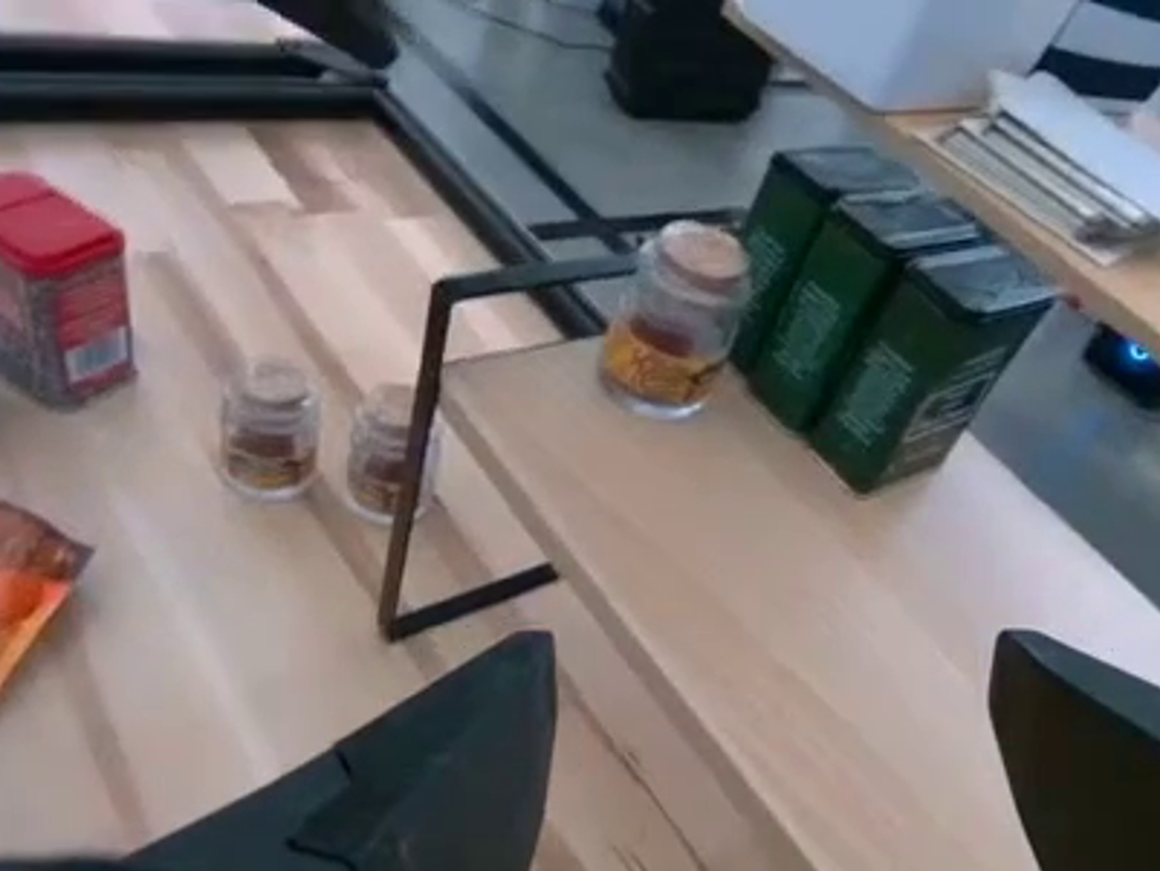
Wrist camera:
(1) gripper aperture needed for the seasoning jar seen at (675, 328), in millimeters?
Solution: That'd be about 36 millimeters.
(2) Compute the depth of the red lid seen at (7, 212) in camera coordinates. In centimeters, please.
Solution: Close to 39.0 centimeters.
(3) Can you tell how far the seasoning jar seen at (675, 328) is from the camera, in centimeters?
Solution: Looks like 30.8 centimeters.
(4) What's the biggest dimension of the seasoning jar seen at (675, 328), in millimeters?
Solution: I make the seasoning jar seen at (675, 328) about 66 millimeters.
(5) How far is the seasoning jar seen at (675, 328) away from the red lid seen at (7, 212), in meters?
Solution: I'd say 0.300 meters.
